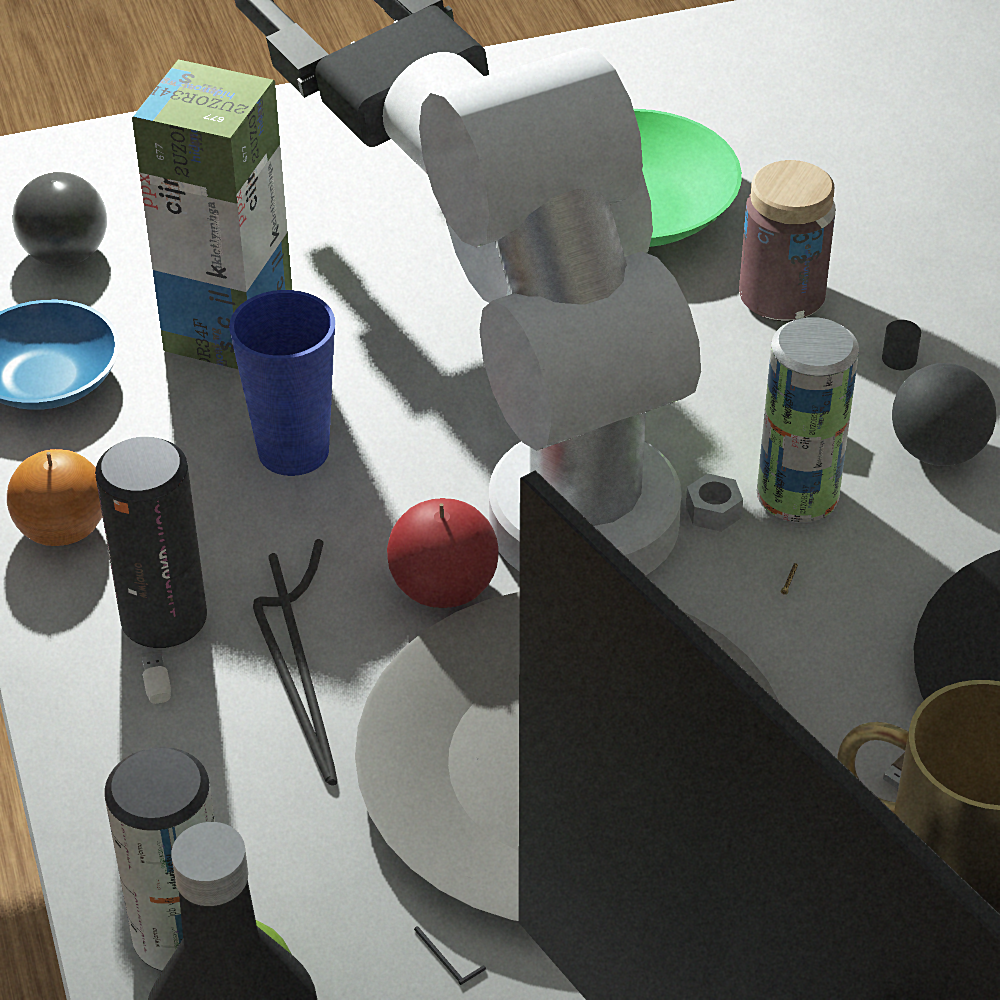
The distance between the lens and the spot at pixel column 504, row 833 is 1.35 meters.
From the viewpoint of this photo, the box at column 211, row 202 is 1.54 meters away.
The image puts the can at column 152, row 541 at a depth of 1.39 meters.
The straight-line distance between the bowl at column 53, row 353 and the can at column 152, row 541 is 0.30 meters.
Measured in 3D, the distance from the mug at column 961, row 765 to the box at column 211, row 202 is 0.59 meters.
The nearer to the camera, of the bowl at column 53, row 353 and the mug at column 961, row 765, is the mug.
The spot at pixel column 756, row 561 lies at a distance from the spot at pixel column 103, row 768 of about 0.42 meters.
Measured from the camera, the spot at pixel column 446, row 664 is 1.43 meters away.
